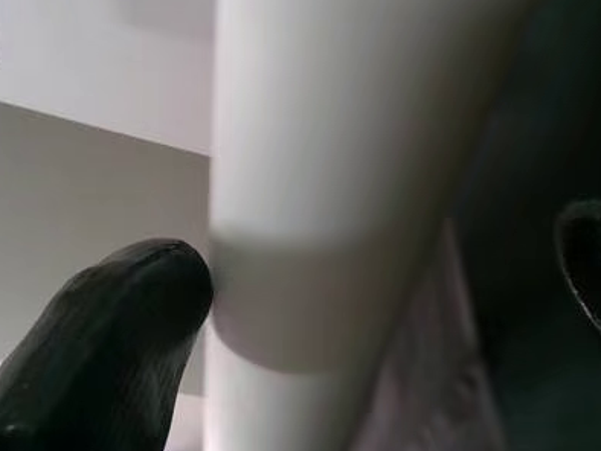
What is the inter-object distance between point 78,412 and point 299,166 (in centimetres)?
3.7

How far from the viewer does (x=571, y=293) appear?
0.091 meters

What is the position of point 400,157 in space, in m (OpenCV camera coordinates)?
(0.013, -0.008, 0.076)

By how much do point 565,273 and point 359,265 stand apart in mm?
31

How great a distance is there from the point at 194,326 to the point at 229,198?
1.8 centimetres

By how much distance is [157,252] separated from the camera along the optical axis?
0.083 m

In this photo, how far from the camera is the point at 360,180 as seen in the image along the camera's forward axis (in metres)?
0.076

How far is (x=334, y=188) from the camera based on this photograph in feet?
0.254

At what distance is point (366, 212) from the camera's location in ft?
0.273

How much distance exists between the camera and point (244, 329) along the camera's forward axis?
0.320 ft

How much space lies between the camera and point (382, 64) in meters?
0.065

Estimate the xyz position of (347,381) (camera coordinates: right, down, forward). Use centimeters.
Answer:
(0.8, 2.7, 10.9)

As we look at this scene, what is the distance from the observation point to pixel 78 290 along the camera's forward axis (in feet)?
0.253

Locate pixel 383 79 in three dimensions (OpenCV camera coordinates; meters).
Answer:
(0.009, -0.016, 0.066)

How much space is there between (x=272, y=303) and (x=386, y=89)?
0.039m

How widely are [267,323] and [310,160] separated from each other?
1.21 inches

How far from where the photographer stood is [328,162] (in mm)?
74
